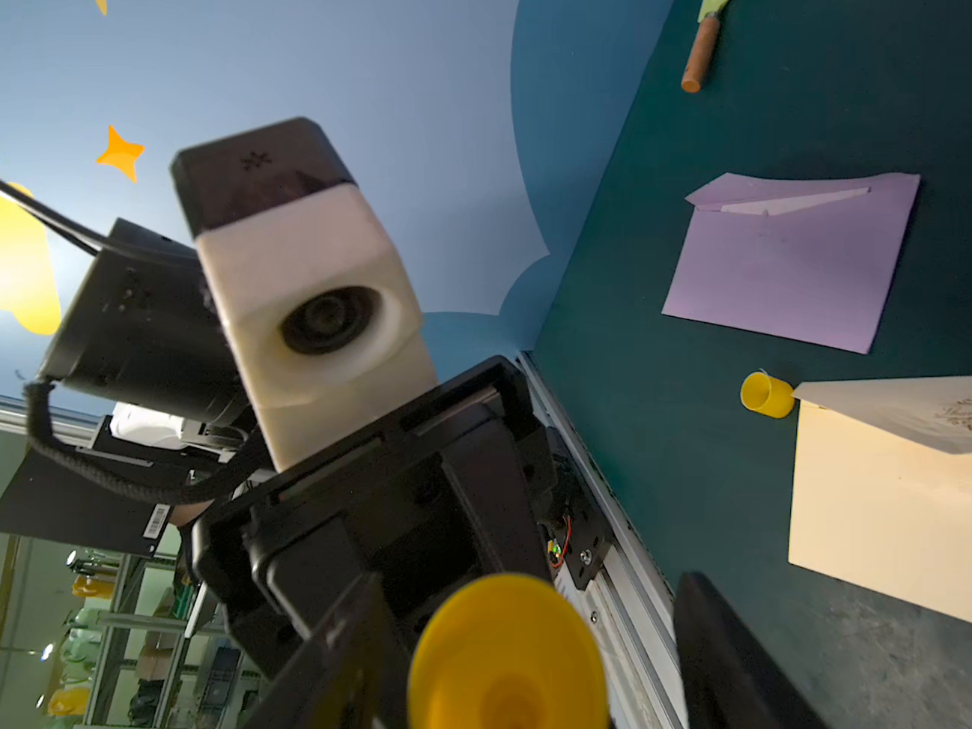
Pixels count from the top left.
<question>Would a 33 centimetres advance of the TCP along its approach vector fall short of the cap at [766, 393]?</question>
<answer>No.</answer>
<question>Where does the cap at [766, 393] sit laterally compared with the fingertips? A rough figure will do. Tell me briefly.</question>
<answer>17 centimetres to the right, approximately.</answer>
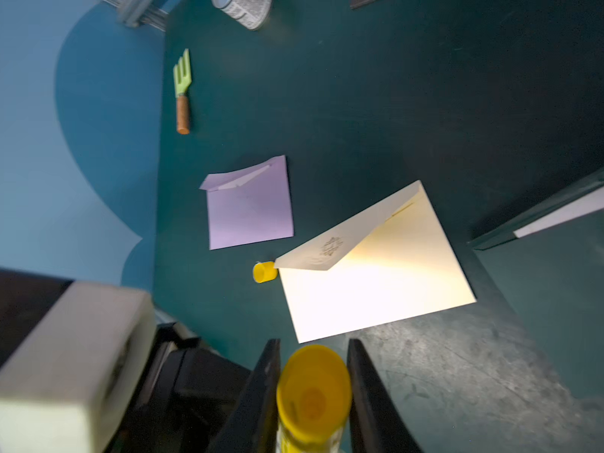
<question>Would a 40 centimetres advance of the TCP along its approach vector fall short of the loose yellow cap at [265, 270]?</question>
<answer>No.</answer>
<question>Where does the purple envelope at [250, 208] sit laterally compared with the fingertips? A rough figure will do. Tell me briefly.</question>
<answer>10 centimetres to the left, approximately.</answer>
